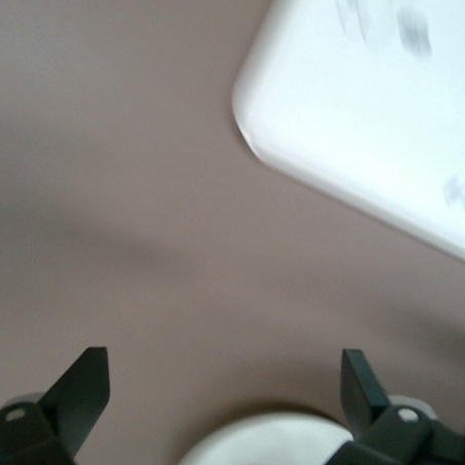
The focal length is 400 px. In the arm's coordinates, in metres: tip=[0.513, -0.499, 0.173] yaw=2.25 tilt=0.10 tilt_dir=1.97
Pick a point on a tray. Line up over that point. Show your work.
Tray: at (412, 103)
Going straight down, the gripper lands at: (217, 274)
Gap right in the image ≈ 0.159 m
Gap up in the image ≈ 0.135 m
Image right, in the arm's axes = (cos(yaw), sin(yaw)) = (cos(2.25), sin(2.25)) = (-0.628, 0.778)
Image up, in the arm's axes = (-sin(yaw), cos(yaw)) = (-0.778, -0.628)
Move = gap right × image right + gap up × image up = 0.159 × (-0.628, 0.778) + 0.135 × (-0.778, -0.628) = (-0.205, 0.039) m
Target = tip + move = (0.513, -0.499) + (-0.205, 0.039) = (0.308, -0.460) m
Length of the move = √((-0.205)² + 0.039²) = 0.209 m
Lined up before the move (within 0.02 m)? 0.209 ≥ 0.02, so no
